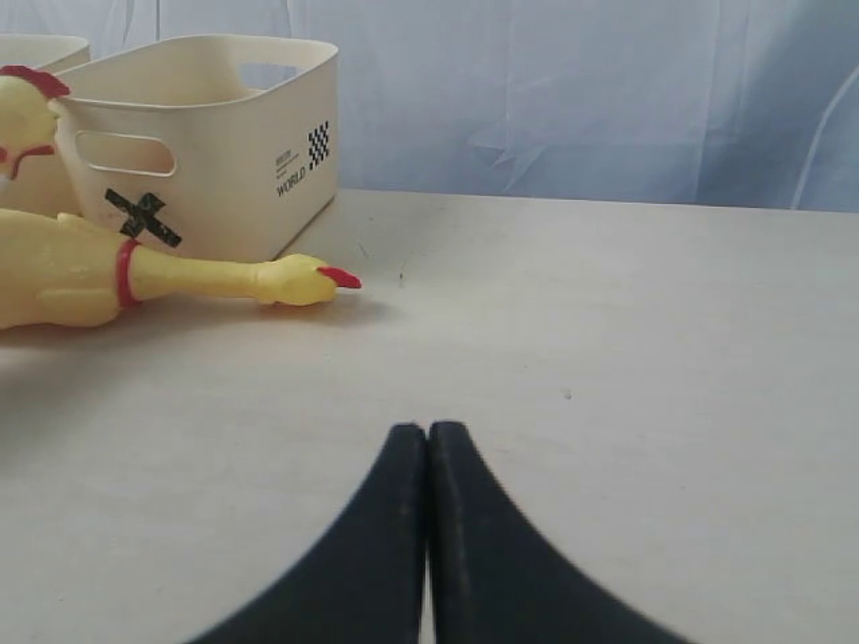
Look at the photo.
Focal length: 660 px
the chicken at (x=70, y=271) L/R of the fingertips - left
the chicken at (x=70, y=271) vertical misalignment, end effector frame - down: 2.8 in
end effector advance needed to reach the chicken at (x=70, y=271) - 13.0 in
